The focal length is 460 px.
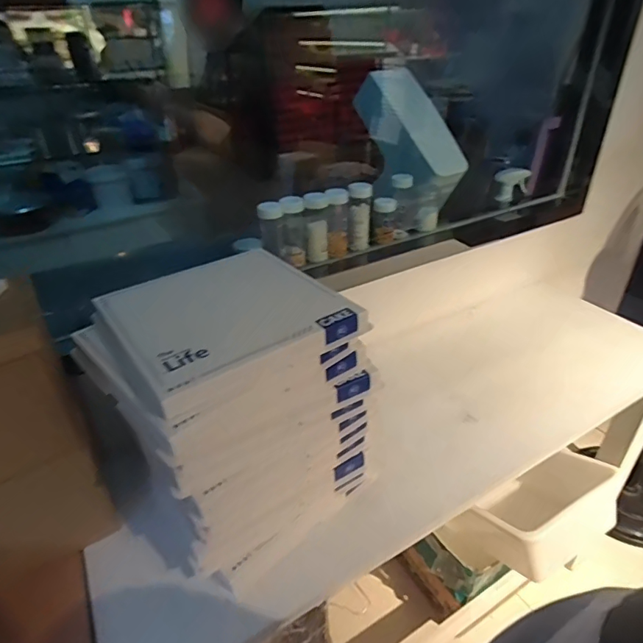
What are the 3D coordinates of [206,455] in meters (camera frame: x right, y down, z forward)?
(-0.130, 0.151, 0.519)

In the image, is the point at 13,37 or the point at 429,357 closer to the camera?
the point at 429,357

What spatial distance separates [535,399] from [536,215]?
509mm

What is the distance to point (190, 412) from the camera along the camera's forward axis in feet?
1.57

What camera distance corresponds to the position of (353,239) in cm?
94.8

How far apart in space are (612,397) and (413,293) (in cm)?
53.7

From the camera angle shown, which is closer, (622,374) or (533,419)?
(622,374)

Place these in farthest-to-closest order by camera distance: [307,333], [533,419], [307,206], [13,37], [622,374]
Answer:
[13,37] → [533,419] → [622,374] → [307,206] → [307,333]

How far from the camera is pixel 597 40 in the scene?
0.88 meters

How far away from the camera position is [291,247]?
2.870 ft

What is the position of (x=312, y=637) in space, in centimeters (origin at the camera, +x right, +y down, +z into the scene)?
(-1.8, 61.7, 89.6)

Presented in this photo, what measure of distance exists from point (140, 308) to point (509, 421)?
0.99 m

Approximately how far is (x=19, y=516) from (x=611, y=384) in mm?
1199

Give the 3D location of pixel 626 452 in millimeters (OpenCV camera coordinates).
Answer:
(747, 320, 1125)

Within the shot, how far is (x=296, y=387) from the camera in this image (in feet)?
1.86

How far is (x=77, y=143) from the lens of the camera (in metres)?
2.12

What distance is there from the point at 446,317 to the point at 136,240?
157.3 centimetres

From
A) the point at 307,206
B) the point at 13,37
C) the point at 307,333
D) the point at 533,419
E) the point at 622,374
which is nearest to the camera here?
the point at 307,333

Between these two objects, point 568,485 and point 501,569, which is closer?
point 501,569

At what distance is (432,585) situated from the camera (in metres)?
1.28

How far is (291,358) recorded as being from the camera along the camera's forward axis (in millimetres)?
541

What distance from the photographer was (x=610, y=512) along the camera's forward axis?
1.12 m

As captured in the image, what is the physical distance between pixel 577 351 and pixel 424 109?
0.68m
